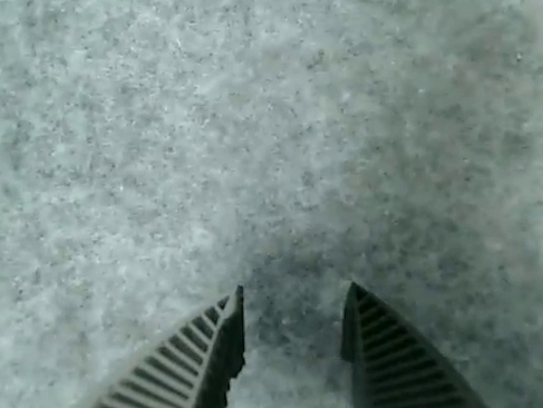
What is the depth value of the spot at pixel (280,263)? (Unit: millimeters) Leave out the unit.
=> 139
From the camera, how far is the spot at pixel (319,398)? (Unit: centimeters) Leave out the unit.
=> 13.3
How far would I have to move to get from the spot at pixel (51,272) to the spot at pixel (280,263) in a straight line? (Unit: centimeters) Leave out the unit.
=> 6.4
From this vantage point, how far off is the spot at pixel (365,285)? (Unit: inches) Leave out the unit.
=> 5.4
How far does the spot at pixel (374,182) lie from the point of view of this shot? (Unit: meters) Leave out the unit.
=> 0.142
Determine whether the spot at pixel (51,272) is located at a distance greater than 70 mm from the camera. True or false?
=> True.
